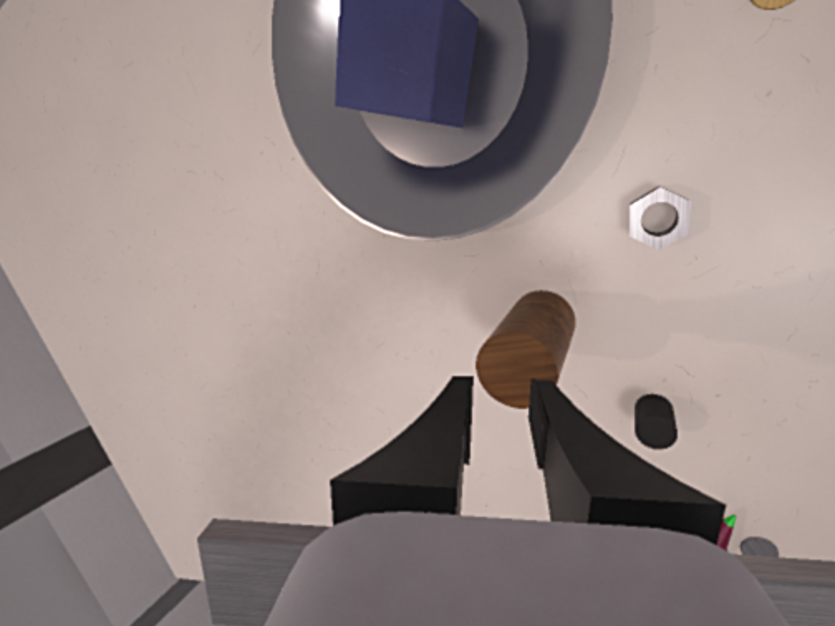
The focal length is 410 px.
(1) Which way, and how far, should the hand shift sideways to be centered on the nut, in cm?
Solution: Best guess: 7.8 centimetres right.
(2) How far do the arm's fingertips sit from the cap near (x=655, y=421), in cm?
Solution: That's about 10.8 centimetres.
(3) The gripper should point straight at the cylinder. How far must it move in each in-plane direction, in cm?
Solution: Just 1.2 centimetres right and 0.8 centimetres up.
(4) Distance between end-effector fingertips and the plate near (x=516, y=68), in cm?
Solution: My estimate: 16.2 centimetres.
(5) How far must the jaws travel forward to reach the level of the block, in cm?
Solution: Something like 6.2 centimetres.
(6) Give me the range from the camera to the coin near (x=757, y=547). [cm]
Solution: 24.0 centimetres, roughly.
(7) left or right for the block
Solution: Going by the photo, left.
